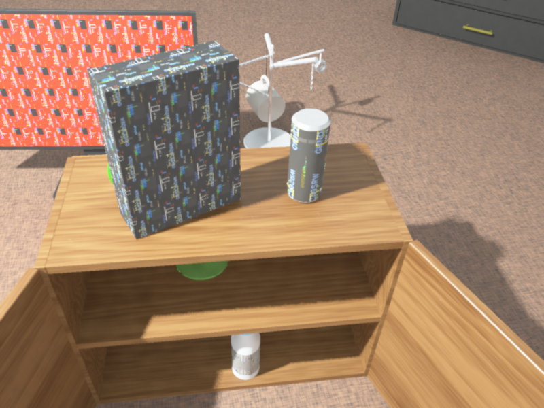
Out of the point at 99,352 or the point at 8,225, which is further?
the point at 8,225

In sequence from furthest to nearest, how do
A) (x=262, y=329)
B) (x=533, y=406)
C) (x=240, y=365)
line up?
1. (x=240, y=365)
2. (x=262, y=329)
3. (x=533, y=406)

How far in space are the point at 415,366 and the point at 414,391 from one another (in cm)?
5.4

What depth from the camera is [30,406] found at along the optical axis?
65.3 centimetres

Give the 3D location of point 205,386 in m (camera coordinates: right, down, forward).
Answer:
(-0.121, 0.329, 0.882)

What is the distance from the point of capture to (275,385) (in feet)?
2.954

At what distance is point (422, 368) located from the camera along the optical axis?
744 millimetres

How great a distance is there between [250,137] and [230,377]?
78.2 centimetres

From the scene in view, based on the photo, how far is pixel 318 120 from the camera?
656 mm

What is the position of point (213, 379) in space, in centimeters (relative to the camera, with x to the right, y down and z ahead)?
(-10.6, 31.9, 89.4)

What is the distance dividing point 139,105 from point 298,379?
59.1 cm

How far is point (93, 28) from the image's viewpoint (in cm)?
104.1

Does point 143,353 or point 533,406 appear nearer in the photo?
point 533,406

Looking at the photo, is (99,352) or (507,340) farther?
(99,352)

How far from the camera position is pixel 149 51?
1.082m

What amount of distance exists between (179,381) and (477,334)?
0.530 metres

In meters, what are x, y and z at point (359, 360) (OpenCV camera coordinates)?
(0.166, 0.297, 0.933)

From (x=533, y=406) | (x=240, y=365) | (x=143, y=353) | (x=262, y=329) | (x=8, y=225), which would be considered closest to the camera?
(x=533, y=406)

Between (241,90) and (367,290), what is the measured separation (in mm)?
1079

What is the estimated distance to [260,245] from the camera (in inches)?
26.20

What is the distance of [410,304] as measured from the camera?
0.722m

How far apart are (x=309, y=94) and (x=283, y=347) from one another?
101.8 cm

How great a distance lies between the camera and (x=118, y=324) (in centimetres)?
76.9
